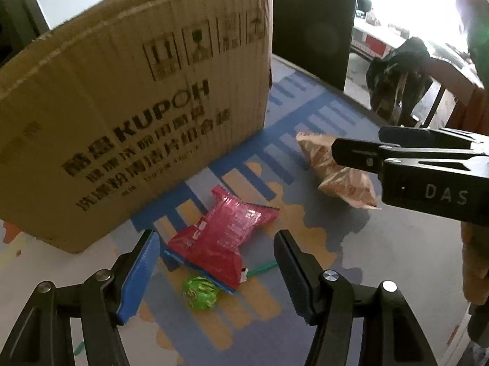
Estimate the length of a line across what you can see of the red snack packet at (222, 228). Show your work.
Real span ~ 5.7 cm
Edge pixels: (200, 269), (239, 199)
Span in the image = sqrt((239 - 200)**2 + (269 - 199)**2) = 80 px
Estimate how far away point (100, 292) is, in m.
0.063
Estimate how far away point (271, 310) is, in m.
0.133
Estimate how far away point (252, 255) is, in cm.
15.7
